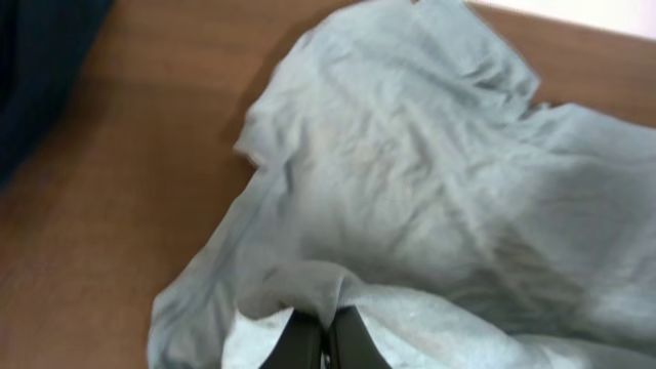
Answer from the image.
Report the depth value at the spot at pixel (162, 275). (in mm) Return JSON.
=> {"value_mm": 237}
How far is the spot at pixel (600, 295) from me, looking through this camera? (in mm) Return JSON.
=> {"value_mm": 319}
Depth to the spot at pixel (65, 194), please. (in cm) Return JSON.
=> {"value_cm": 23.6}
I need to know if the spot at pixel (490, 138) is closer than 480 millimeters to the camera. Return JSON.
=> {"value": true}
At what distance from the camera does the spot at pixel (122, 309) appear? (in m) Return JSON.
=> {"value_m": 0.227}
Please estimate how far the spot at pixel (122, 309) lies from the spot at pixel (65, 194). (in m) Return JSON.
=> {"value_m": 0.092}
